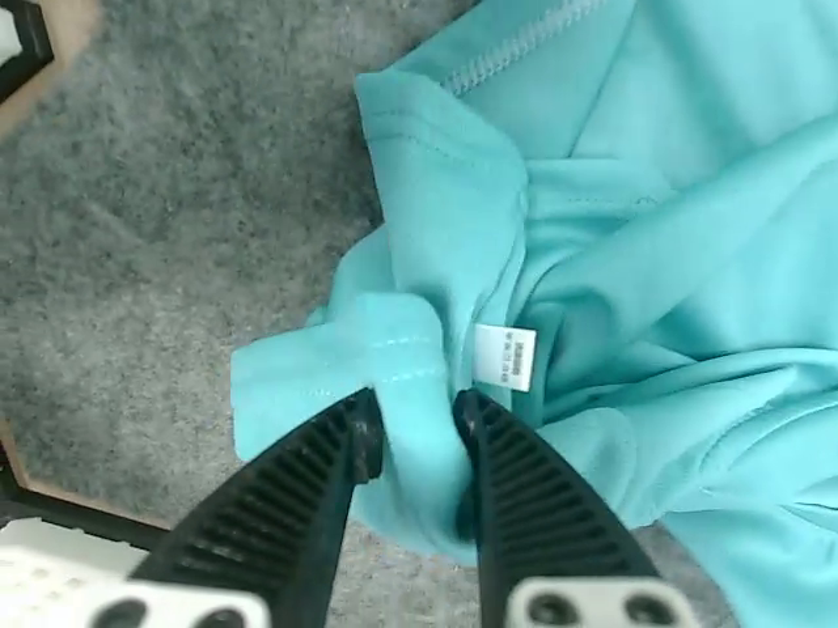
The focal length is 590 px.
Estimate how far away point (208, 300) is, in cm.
18.1
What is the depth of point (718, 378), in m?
0.167
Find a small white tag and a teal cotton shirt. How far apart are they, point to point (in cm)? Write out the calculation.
Small white tag: at (504, 349), depth ≈ 14.9 cm
Teal cotton shirt: at (606, 173), depth ≈ 16.1 cm
Gap in the image plane ≈ 5.6 cm
Depth gap = 16.1 − 14.9 = 1.2 cm
Total distance = √(gap in the image plane² + depth gap²) = √(5.6² + 1.2²) = 5.7 cm
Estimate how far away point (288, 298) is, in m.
0.183
